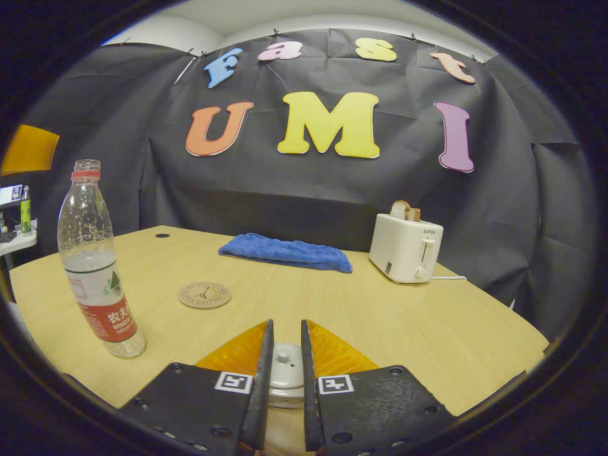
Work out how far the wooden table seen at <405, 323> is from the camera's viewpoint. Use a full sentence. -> From where the picture was taken, the wooden table seen at <405, 323> is about 267 mm away.
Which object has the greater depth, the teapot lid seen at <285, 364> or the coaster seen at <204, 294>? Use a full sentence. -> Between the teapot lid seen at <285, 364> and the coaster seen at <204, 294>, the one lying at greater depth is the coaster.
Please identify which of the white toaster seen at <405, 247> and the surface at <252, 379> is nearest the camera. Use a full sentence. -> Between the white toaster seen at <405, 247> and the surface at <252, 379>, the one more in the foreground is the surface at <252, 379>.
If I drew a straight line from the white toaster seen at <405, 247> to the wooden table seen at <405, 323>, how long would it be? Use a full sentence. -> The white toaster seen at <405, 247> and the wooden table seen at <405, 323> sit about 212 mm from each other.
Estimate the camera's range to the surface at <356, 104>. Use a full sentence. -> The distance from the camera to the surface at <356, 104> is 592 mm.
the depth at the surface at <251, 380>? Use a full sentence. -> The distance between the lens and the surface at <251, 380> is 58 mm.
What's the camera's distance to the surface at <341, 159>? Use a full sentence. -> Relative to the camera, the surface at <341, 159> sits at a depth of 642 mm.
